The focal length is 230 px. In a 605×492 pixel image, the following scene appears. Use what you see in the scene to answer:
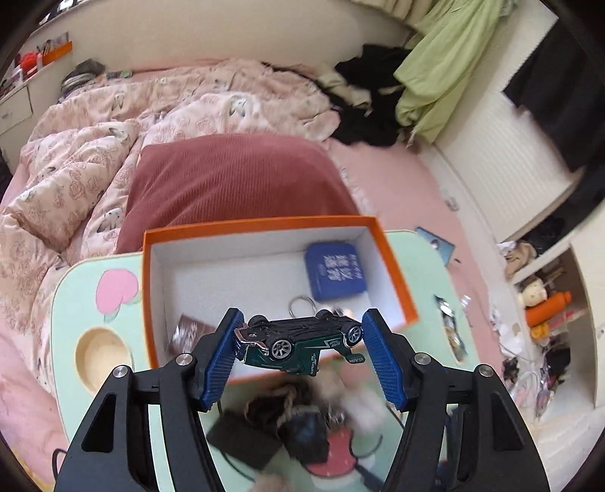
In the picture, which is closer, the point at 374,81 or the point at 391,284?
the point at 391,284

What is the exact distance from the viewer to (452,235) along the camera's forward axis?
0.736 metres

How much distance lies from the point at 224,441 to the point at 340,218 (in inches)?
9.59

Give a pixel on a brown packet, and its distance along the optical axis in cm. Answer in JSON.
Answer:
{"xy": [189, 333], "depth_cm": 18.9}

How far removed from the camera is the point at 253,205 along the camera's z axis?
261 mm

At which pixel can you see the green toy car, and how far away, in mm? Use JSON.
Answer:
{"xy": [299, 343], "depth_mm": 99}

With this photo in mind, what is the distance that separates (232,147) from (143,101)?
57.9 centimetres

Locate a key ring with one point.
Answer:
(303,303)

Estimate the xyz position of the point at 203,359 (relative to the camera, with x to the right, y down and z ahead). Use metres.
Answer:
(-0.036, 0.039, 0.074)

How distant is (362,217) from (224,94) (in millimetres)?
526

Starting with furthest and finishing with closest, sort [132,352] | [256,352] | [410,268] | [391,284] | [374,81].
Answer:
[374,81] > [410,268] > [391,284] > [132,352] > [256,352]

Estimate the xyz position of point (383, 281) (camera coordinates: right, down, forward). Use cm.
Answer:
(9.6, 3.1, 25.6)

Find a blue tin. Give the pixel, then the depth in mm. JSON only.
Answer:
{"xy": [335, 272], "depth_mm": 258}

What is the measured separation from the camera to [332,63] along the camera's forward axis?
96.9 centimetres

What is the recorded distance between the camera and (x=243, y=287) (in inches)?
9.44

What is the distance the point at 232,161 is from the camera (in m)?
0.272

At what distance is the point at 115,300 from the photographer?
0.187m

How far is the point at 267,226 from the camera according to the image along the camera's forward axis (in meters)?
0.216

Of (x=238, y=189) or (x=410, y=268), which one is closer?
(x=238, y=189)

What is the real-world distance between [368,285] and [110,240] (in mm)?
433

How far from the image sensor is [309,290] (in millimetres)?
261
